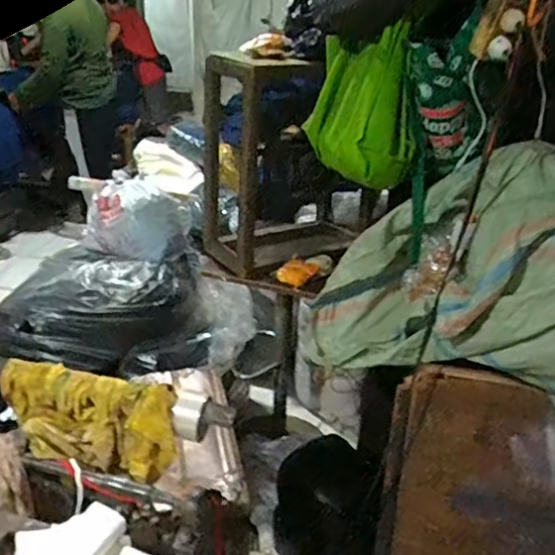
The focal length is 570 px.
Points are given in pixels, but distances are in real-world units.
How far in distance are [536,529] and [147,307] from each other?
113.5 centimetres

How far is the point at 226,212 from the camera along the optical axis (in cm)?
246.5

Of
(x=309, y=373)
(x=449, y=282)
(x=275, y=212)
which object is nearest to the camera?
(x=449, y=282)

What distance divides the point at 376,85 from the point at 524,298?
1.568 ft

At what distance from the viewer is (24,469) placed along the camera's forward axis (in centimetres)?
96.3

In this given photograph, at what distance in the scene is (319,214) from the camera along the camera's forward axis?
1966mm

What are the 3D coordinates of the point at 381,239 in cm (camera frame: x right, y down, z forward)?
(21.8, -8.0, 120.6)

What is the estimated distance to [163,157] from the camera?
2815mm

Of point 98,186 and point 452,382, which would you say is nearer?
point 452,382

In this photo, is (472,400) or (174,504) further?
(472,400)

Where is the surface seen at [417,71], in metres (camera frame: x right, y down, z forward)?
(0.256, -0.376, 1.048)

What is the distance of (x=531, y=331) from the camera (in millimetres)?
1044

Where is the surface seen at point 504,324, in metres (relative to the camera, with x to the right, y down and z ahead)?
(0.417, 0.086, 1.052)

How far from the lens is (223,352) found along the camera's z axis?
1825 millimetres

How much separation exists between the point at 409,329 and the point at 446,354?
87mm

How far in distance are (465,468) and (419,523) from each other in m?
0.20

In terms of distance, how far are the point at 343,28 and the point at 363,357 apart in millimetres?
697

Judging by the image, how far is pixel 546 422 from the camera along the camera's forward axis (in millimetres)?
1172

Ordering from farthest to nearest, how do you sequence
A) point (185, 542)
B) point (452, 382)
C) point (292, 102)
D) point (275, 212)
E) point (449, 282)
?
point (275, 212) → point (292, 102) → point (452, 382) → point (449, 282) → point (185, 542)

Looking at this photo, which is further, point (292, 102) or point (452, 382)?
point (292, 102)

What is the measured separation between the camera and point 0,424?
152.4 cm

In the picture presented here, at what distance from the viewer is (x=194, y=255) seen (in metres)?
1.94

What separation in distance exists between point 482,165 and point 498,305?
9.96 inches
